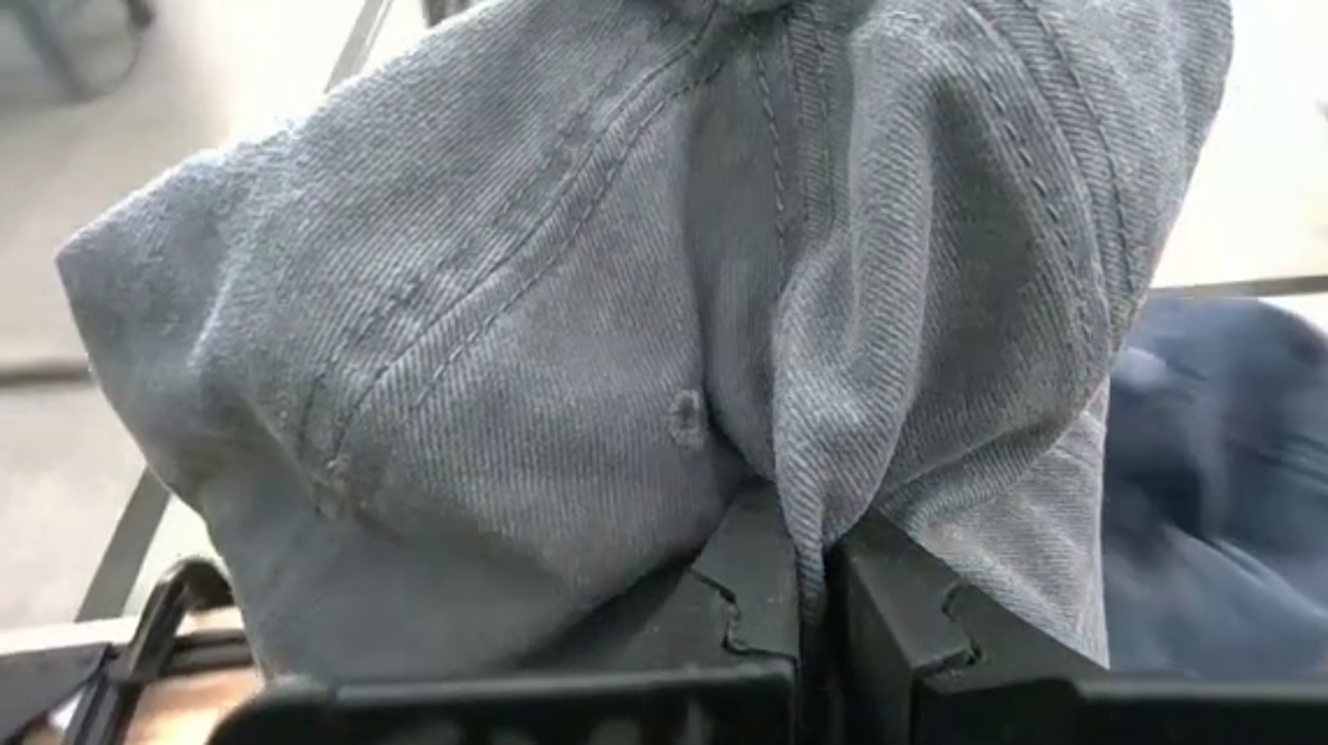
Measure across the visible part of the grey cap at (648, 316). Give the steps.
Actual size ≈ 14.7 cm
Endpoints: (81, 332), (1137, 303)
Size in the image = √((1137 - 81)² + (332 - 303)²) = 1056 px
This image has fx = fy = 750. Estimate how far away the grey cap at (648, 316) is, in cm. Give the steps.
Distance from the camera = focal length × actual size / size in the image = 750 × 14.7 / 1056 = 10.4 cm
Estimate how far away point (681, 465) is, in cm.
10.6
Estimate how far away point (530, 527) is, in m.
0.097
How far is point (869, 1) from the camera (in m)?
0.102
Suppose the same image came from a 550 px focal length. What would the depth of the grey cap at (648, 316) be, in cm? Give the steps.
Distance from the camera = focal length × actual size / size in the image = 550 × 14.7 / 1056 = 7.7 cm
